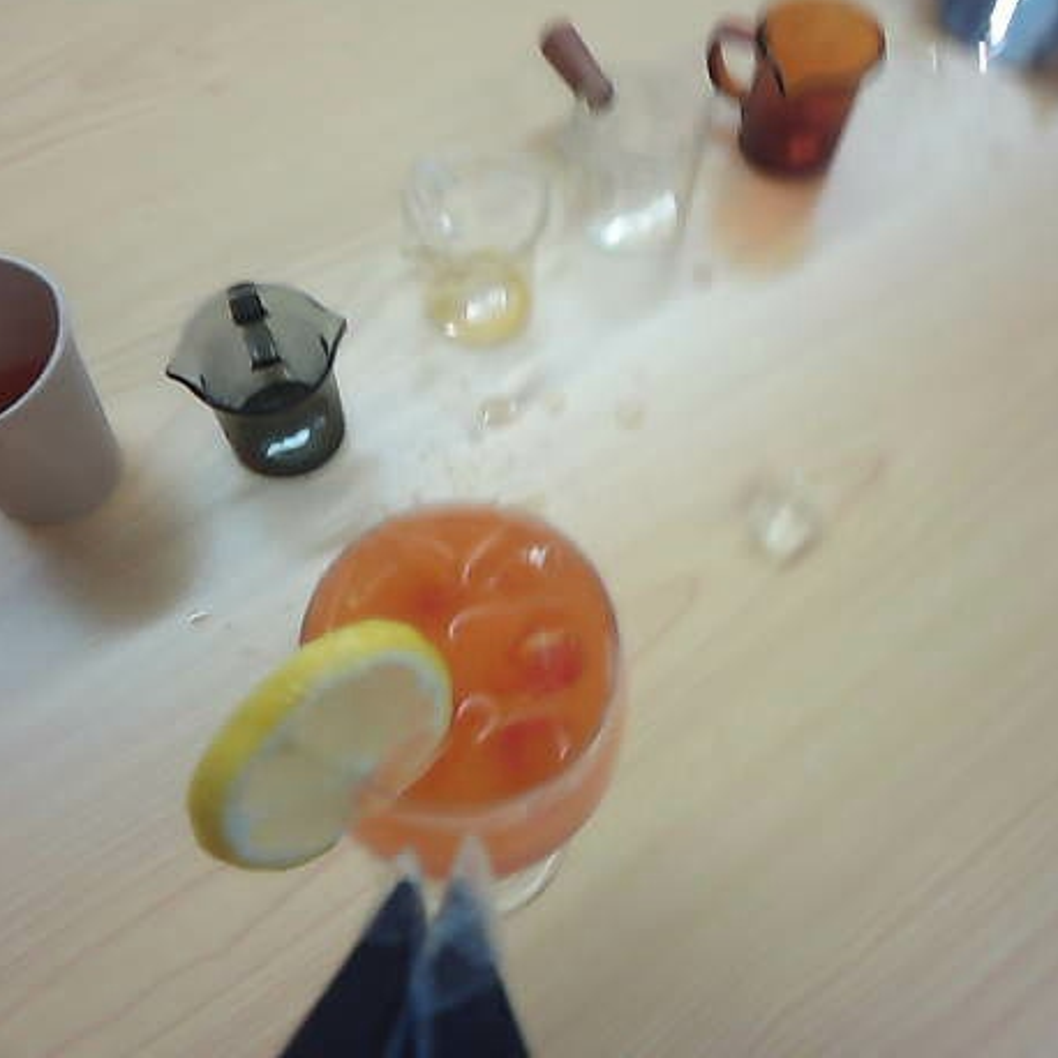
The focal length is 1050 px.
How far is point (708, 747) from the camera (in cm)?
40.4
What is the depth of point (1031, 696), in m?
0.418
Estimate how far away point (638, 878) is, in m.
0.383
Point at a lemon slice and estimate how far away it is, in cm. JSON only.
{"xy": [352, 721], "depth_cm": 18.9}
